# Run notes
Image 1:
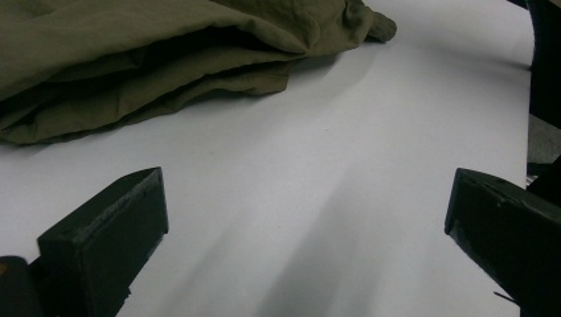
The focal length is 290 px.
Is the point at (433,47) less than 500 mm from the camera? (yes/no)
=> yes
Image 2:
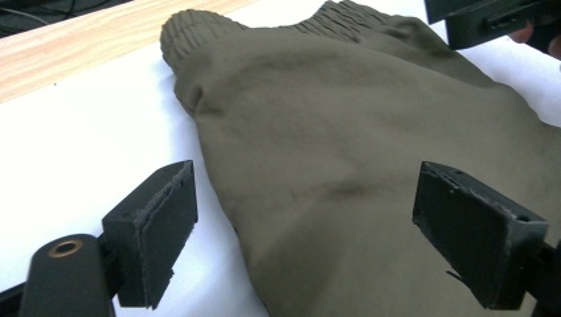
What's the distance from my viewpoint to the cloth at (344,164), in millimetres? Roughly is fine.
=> 146 mm
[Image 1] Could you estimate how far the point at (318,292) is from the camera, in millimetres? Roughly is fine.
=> 125 mm
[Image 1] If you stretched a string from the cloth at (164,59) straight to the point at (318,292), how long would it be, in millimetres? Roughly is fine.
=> 155 mm
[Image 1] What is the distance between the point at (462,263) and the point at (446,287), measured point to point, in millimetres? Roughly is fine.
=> 19 mm
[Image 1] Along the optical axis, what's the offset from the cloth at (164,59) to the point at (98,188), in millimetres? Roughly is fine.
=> -44 mm
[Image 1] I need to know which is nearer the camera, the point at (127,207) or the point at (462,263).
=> the point at (127,207)
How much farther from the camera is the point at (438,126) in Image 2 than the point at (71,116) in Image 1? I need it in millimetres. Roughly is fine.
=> 32 mm
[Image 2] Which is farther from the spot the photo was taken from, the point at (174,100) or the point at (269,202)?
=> the point at (174,100)
